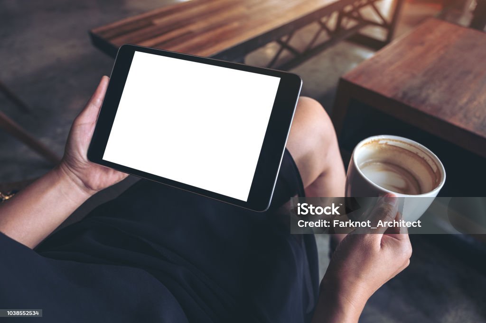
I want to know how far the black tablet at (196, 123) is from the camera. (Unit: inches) 15.6
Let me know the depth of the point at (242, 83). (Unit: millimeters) 384
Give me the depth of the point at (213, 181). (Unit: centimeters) 39.0
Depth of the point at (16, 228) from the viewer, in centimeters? 39.0
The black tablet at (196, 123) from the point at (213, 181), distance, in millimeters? 63
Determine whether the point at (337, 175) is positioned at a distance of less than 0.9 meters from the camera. Yes.
